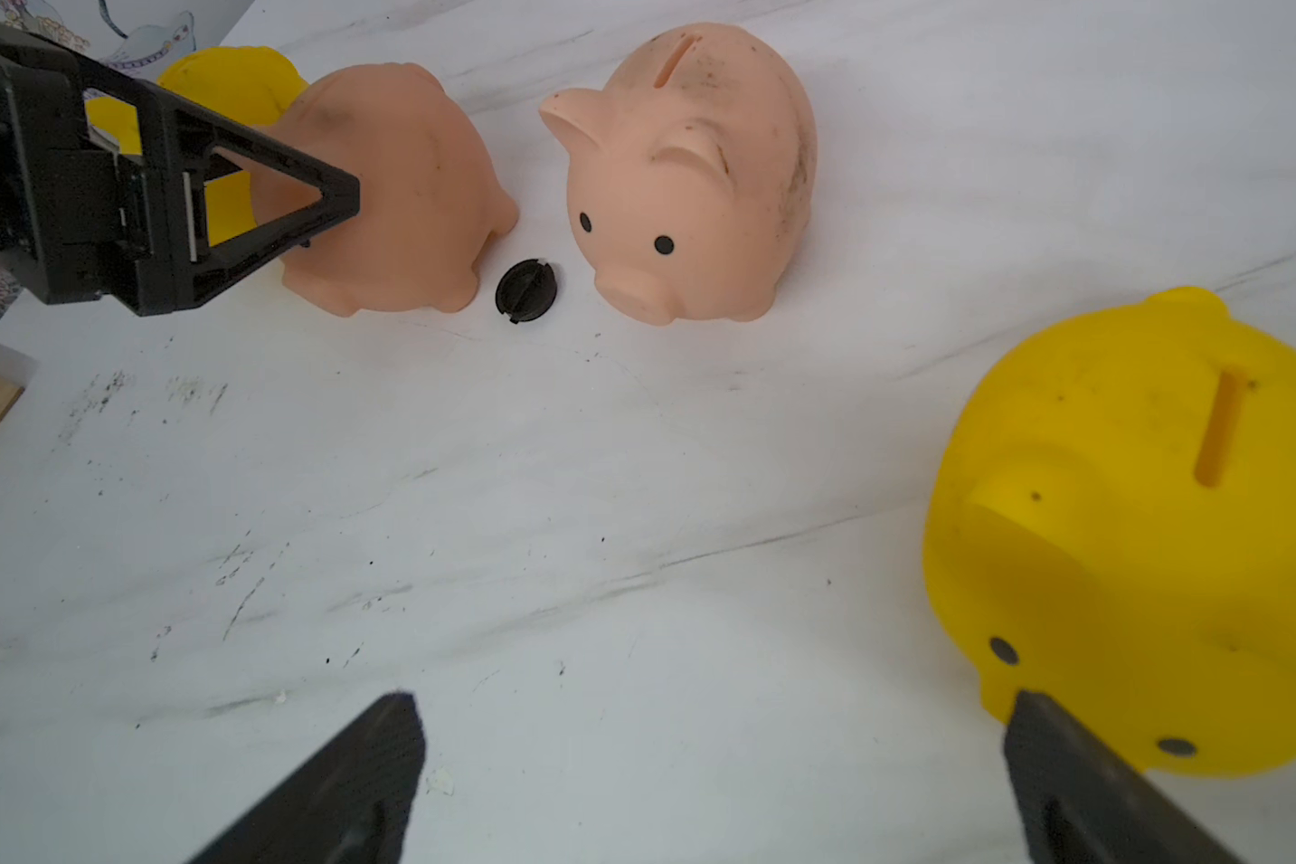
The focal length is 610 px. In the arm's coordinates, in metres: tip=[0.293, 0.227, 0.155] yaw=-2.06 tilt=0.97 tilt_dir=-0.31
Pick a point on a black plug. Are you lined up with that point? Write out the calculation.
Black plug: pixel (525, 289)
Going straight down, the gripper lands at: (810, 736)
Offset right in the image ≈ -0.139 m
Offset up in the image ≈ 0.198 m
Image right, in the arm's axes = (cos(yaw), sin(yaw)) = (cos(-2.06), sin(-2.06)) = (-0.470, -0.883)
Image up, in the arm's axes = (-sin(yaw), cos(yaw)) = (0.883, -0.470)
Move = offset right × image right + offset up × image up = -0.139 × (-0.470, -0.883) + 0.198 × (0.883, -0.470) = (0.240, 0.030) m
New position = tip + move = (0.293, 0.227) + (0.240, 0.030) = (0.533, 0.257) m
Length of the move = √(0.240² + 0.030²) = 0.242 m
Lined up (within 0.02 m)? 0.242 ≥ 0.02, so no
